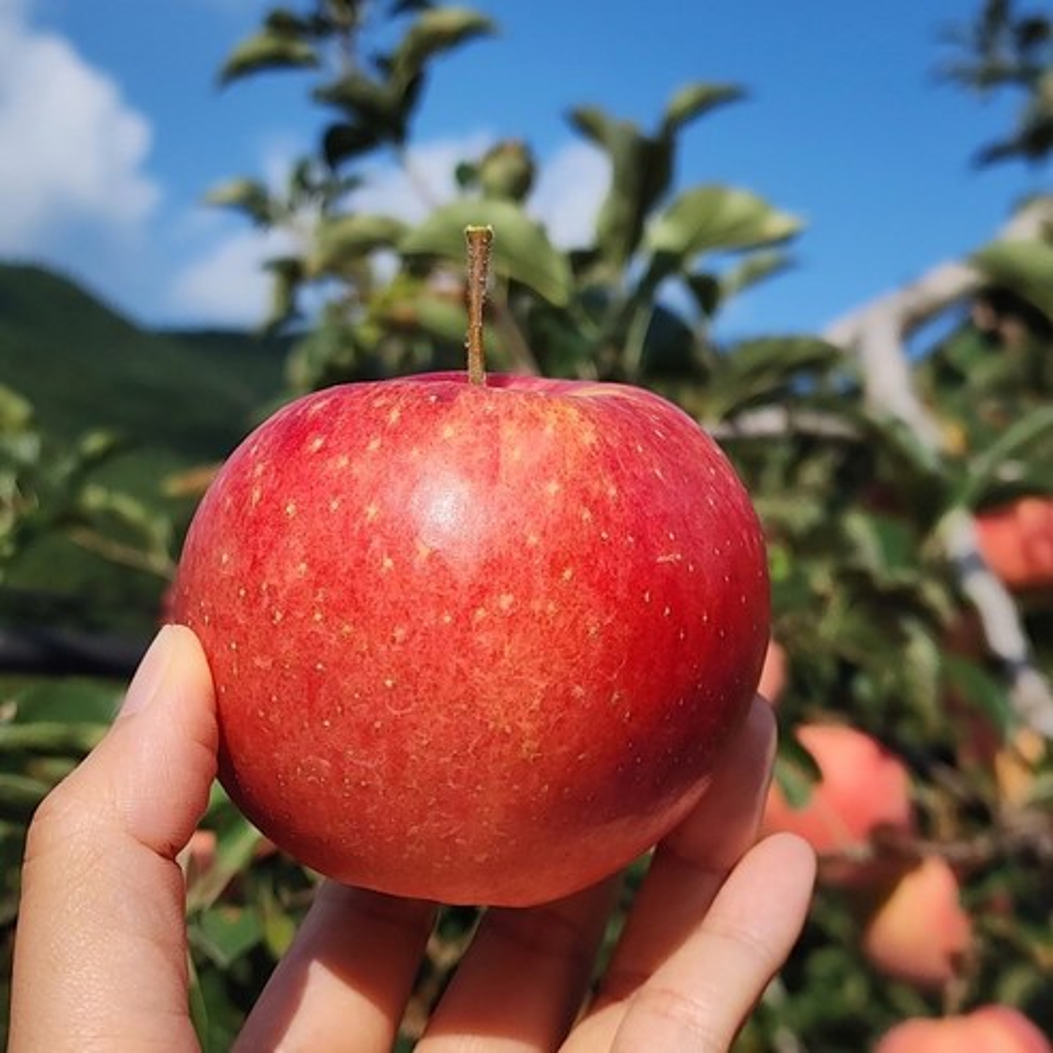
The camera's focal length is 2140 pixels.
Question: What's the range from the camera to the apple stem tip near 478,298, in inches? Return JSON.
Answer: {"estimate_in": 12.6}

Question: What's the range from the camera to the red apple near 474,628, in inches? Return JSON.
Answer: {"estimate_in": 11.3}

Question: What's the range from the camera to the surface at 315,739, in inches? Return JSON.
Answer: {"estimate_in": 11.5}

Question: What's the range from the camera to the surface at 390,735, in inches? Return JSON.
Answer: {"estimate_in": 11.4}

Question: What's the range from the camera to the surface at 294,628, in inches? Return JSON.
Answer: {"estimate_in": 11.5}

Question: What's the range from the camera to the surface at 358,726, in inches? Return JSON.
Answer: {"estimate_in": 11.4}

